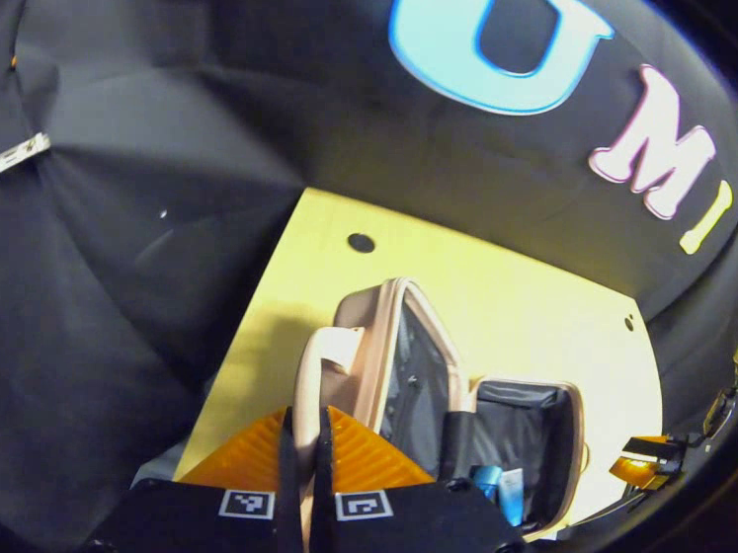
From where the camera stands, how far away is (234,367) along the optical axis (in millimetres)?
368

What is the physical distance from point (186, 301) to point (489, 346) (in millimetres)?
591

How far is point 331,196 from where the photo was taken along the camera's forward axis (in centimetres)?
66.6

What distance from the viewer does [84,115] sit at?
249 mm

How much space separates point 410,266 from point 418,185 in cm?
17.2

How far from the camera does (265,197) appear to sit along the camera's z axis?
0.61 m

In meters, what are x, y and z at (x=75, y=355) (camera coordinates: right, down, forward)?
(-0.473, 0.160, 0.344)

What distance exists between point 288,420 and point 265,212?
0.60 meters

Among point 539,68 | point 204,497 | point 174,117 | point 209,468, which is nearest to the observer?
point 204,497

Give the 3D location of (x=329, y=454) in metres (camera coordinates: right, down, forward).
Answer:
(-0.011, 0.071, 0.095)

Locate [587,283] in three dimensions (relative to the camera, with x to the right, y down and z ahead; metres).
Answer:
(0.640, 0.030, 0.762)

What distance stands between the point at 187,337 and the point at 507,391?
0.63 metres

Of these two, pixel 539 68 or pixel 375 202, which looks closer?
pixel 539 68

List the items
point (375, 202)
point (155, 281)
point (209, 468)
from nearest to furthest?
point (209, 468)
point (155, 281)
point (375, 202)

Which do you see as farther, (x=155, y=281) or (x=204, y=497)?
(x=155, y=281)

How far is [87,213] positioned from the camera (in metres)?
0.33

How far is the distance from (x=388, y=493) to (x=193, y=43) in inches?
22.21

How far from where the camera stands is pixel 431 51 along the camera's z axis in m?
0.31

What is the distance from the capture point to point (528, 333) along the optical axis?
1.856 ft

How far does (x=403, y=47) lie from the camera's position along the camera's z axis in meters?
0.31

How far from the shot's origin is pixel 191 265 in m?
0.56

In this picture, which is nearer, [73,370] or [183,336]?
[73,370]

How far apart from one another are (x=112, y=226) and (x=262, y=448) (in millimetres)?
489
